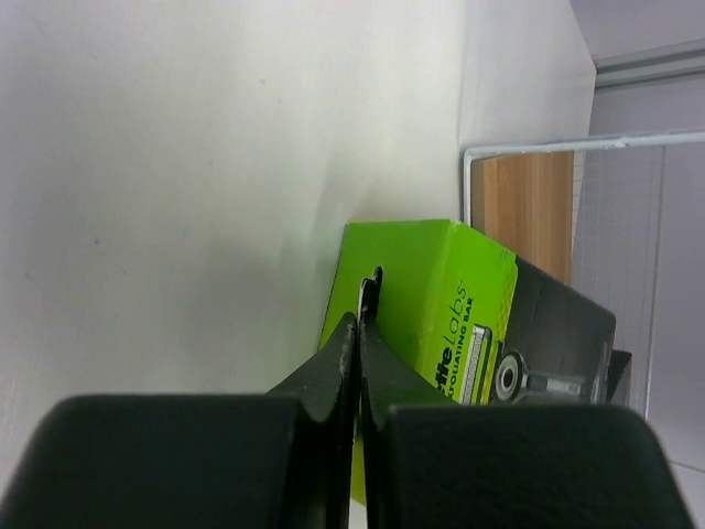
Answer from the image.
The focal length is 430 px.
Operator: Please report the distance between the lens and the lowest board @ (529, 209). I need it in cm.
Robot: 30.3 centimeters
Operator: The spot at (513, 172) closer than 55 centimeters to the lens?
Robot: Yes
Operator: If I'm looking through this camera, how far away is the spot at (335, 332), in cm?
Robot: 12.5 centimeters
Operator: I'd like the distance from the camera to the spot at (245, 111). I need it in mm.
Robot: 137 millimeters
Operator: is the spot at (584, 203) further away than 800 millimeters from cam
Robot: No
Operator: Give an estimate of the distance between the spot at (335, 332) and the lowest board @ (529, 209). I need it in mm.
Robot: 226 millimeters
